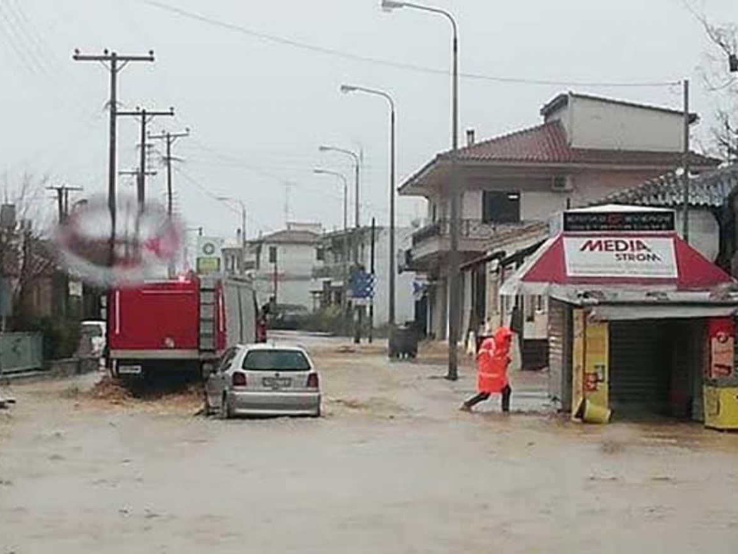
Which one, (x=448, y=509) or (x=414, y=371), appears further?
(x=414, y=371)

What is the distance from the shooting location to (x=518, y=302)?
5555 centimetres

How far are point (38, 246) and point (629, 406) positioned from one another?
32071 millimetres

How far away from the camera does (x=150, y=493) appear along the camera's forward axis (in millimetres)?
17833

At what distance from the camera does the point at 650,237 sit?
3277cm

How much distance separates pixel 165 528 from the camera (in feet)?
48.4

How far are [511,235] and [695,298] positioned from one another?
32017 mm

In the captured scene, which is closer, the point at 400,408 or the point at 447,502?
the point at 447,502

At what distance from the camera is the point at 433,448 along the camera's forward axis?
2408 centimetres

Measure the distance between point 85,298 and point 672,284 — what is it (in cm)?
3929

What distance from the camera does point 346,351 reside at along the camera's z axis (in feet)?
231

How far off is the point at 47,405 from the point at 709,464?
57.8 feet

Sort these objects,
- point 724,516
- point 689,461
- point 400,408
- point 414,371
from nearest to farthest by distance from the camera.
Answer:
point 724,516 → point 689,461 → point 400,408 → point 414,371

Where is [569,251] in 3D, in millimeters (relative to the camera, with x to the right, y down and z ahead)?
(3983, -498, 32585)

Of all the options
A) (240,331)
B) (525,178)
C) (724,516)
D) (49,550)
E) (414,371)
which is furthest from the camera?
(525,178)

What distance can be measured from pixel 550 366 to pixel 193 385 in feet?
28.9

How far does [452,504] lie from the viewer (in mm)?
16764

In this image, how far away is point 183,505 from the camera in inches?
655

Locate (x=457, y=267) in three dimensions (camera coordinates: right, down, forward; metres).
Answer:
(2.78, -0.31, 51.40)

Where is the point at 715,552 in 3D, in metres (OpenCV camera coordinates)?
(2.82, 2.24, 13.35)

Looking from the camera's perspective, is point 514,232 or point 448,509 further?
point 514,232

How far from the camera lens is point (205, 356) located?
1473 inches

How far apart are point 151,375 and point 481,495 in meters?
21.6
